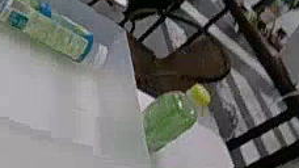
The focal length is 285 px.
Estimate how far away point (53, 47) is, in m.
0.436
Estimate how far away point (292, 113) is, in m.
1.036
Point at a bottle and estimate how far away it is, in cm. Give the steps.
Position in the image: (50, 32)
Edge pixels: (38, 41), (55, 11)
Size in the image = √((55 − 38)² + (41 − 11)²) = 34 px
Actual size ≈ 5.2 cm
Distance from the camera = focal length × actual size ÷ size in the image = 285 × 5.2 ÷ 34 = 43.6 cm
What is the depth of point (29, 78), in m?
0.393
